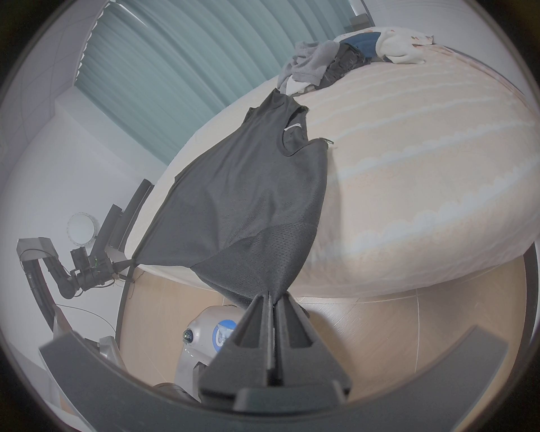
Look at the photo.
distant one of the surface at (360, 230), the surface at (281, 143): surface at (281, 143)
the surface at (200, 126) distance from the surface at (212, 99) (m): 0.438
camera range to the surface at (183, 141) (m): 1.854
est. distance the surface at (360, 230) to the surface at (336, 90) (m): 0.352
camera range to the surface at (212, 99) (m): 1.335
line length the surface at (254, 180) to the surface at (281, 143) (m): 0.078
